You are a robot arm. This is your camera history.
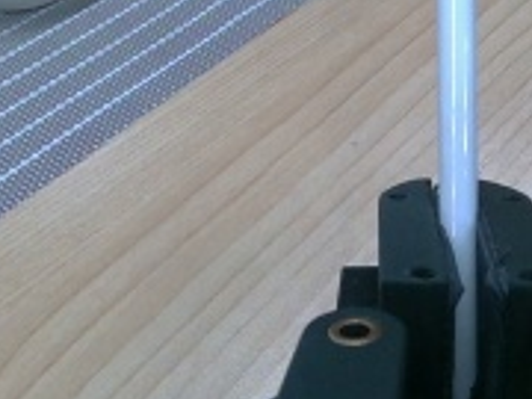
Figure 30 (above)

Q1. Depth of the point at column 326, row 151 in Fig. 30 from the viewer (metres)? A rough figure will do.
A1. The camera is 0.20 m from the point at column 326, row 151 in Fig. 30.

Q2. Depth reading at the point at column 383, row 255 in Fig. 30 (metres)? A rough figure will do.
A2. 0.09 m from the camera.

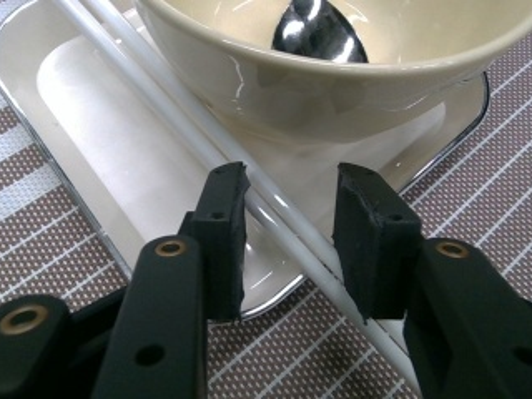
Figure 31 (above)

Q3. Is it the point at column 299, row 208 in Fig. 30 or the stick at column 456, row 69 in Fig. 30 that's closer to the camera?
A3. That would be the stick at column 456, row 69 in Fig. 30.

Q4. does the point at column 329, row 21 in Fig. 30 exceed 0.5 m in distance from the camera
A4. Nope.

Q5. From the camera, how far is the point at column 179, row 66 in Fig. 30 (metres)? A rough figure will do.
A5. It's 0.24 m away.

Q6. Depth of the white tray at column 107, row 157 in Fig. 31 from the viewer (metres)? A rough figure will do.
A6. Maybe 0.14 m.

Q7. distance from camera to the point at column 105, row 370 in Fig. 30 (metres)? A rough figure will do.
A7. Its depth is about 0.17 m.

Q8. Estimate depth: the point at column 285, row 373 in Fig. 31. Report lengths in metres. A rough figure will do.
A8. Close to 0.11 m.

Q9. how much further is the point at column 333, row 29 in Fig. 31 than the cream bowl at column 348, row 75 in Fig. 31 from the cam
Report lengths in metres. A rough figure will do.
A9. Depth difference is 0.05 m.

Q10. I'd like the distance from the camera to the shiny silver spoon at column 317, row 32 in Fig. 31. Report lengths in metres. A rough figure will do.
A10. Looks like 0.12 m.

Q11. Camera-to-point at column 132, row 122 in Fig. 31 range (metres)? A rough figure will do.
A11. I'd say 0.14 m.

